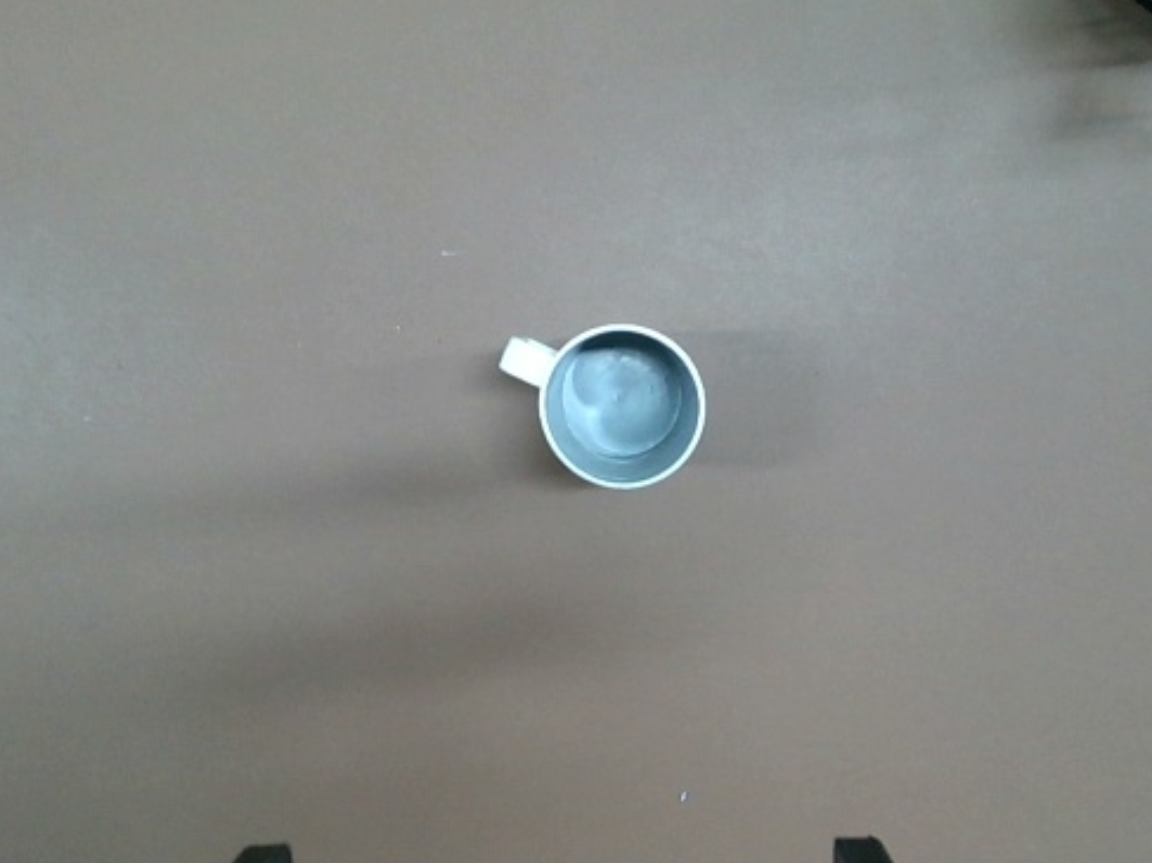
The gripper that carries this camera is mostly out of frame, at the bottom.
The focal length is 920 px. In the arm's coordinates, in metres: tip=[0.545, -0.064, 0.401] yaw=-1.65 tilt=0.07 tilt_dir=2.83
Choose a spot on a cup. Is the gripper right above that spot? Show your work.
Cup: pixel (618, 393)
Spot straight below the gripper: (613, 500)
Gap right in the picture ~ 0.004 m
Gap up in the picture ~ 0.066 m
Picture right, in the arm's axes = (cos(yaw), sin(yaw)) = (cos(-1.65), sin(-1.65)) = (-0.079, -0.997)
Picture up, in the arm's axes = (-sin(yaw), cos(yaw)) = (0.997, -0.079)
Move = gap right * picture right + gap up * picture up = 0.004 * (-0.079, -0.997) + 0.066 * (0.997, -0.079) = (0.065, -0.009) m
New position = tip + move = (0.545, -0.064) + (0.065, -0.009) = (0.610, -0.073) m
Distance to move = sqrt(0.065**2 + (-0.009)**2) = 0.066 m
Lined up (within 0.02 m)? 0.066 >= 0.02, so no
